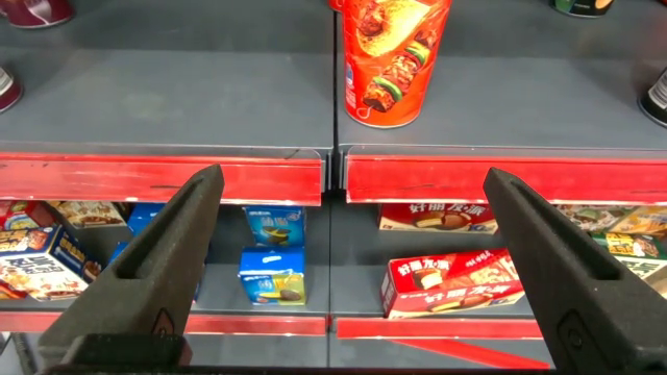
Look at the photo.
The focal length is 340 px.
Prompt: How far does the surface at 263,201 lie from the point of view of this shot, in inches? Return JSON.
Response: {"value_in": 11.0}

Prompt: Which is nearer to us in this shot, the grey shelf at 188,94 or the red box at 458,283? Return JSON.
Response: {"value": "grey shelf"}

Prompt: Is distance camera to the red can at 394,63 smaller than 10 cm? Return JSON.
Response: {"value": false}

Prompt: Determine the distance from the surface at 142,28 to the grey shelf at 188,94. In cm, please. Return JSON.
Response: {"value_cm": 14.1}

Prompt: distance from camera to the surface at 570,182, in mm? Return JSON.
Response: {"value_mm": 271}

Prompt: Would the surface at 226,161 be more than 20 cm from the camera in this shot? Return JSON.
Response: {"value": true}

